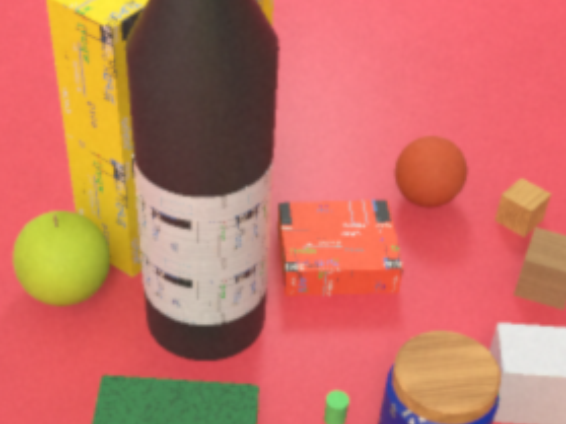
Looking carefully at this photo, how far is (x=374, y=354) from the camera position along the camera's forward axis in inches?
28.99

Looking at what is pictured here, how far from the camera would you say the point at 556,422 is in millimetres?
693

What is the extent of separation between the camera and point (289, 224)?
79.1 cm

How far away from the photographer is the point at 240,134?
1.953ft

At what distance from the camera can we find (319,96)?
3.139 ft

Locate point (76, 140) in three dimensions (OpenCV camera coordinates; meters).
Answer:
(-0.145, -0.050, 0.726)

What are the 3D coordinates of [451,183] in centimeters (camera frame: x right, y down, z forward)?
(13.0, -2.1, 81.8)

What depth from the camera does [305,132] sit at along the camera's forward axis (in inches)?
36.12

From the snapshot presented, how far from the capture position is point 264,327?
75.0 cm

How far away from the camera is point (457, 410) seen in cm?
58.7

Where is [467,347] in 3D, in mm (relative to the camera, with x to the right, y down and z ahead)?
(110, 81, 621)

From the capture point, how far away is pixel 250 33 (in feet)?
1.876
